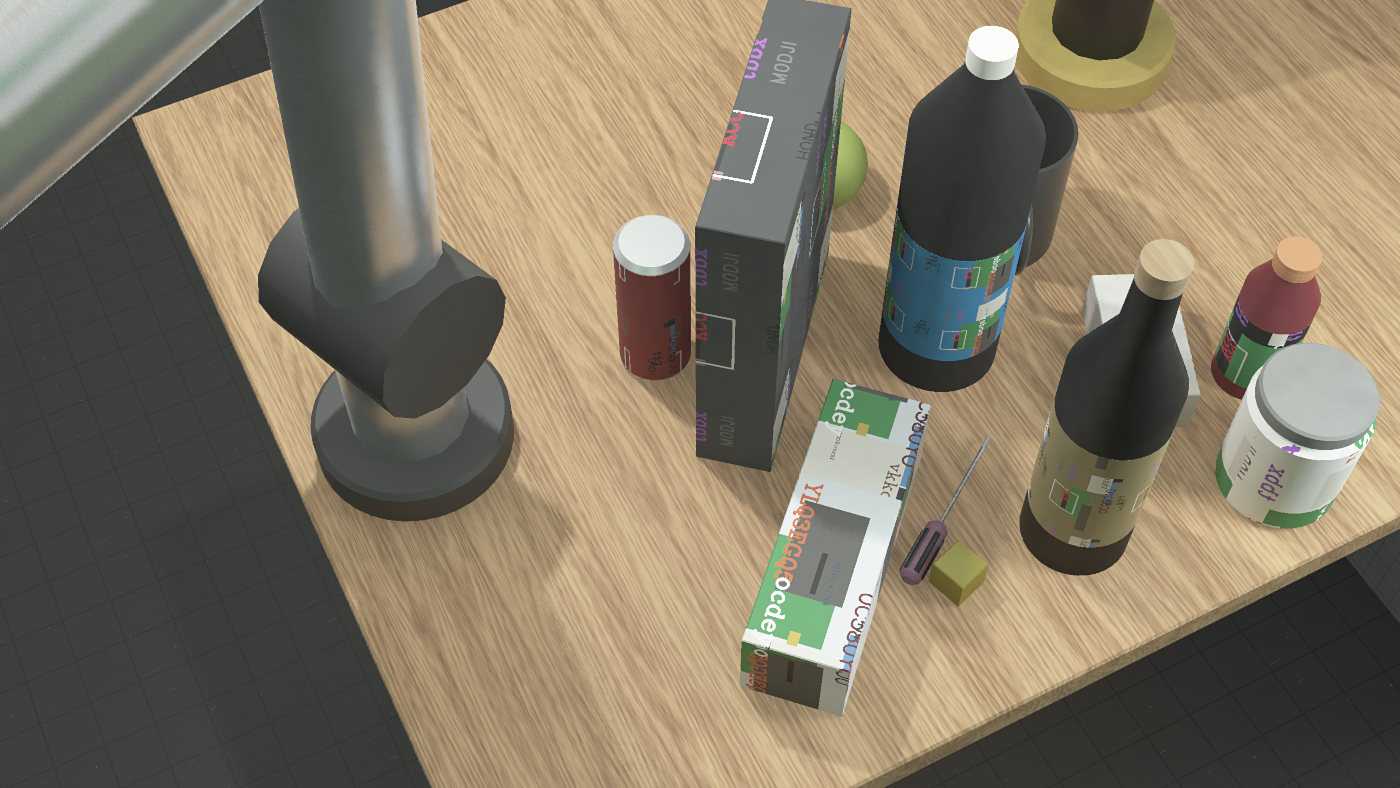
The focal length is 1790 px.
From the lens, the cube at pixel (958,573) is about 1.20 meters away.
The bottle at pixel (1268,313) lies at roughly 1.23 meters from the camera.
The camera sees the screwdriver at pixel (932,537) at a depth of 1.22 meters.
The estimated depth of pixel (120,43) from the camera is 0.83 meters.
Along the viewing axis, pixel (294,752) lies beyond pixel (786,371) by 0.71 meters.
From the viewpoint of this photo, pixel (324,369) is 1.32 meters away.
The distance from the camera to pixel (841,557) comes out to 1.16 meters.
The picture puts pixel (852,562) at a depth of 1.15 meters.
